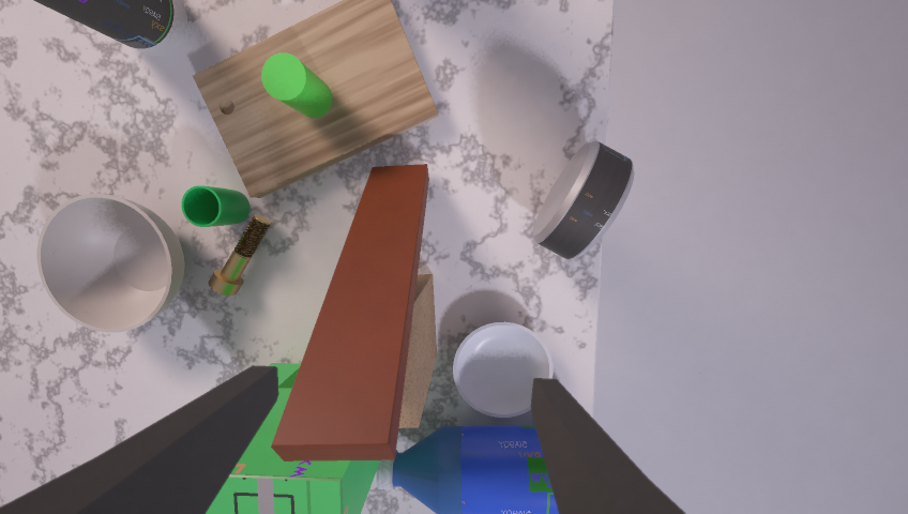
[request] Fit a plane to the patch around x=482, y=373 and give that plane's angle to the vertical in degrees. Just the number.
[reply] 87
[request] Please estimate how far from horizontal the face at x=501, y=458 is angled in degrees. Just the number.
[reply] 49
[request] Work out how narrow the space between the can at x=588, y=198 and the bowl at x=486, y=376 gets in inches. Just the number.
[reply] 2.7
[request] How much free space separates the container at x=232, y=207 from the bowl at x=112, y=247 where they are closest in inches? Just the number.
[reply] 0.9
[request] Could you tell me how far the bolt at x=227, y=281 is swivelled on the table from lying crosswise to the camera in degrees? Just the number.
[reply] 57
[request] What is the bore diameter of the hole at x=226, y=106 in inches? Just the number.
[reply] 0.5
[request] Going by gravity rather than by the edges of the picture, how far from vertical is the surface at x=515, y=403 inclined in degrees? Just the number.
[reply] 40
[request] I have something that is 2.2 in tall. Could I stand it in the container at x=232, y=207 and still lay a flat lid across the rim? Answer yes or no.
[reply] no
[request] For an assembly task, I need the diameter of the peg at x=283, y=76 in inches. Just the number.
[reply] 1.2
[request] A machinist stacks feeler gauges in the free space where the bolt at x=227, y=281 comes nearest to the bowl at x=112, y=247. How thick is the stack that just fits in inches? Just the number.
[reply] 0.8
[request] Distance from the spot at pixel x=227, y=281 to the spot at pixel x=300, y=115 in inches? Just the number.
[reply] 6.1
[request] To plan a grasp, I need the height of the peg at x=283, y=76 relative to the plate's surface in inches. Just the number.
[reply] 2.0
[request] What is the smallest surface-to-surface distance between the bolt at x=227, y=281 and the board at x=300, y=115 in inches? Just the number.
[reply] 0.6
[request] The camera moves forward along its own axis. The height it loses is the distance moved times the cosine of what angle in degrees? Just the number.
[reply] 7
